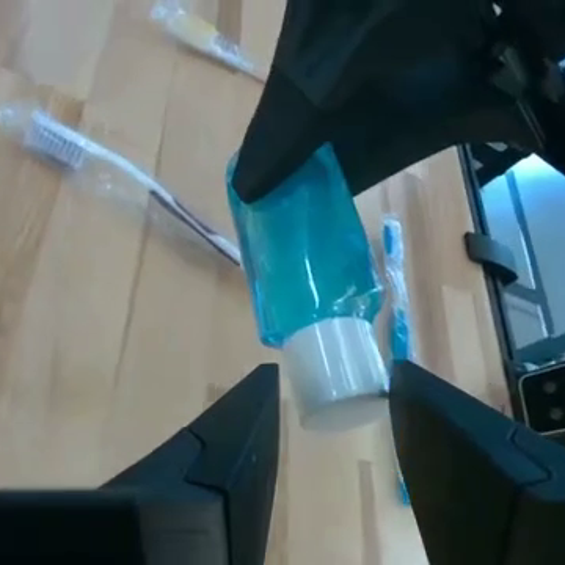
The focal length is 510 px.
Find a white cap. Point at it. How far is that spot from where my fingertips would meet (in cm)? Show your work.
Where the fingertips would meet: pixel (340, 376), depth ~ 11.0 cm
White cap: pixel (333, 363), depth ~ 9.6 cm
Forward = object depth - fingertip depth = 9.6 - 11.0 = -1.4 cm
Right of the fingertips ~ -0.3 cm
Down from the fingertips ~ -0.5 cm
Distance = sqrt(forward**2 + right**2 + down**2) = sqrt((-1.4)**2 + (-0.3)**2 + (-0.5)**2) = 1.5 cm
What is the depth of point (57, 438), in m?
0.203
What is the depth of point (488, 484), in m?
0.065
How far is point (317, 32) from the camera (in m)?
0.132
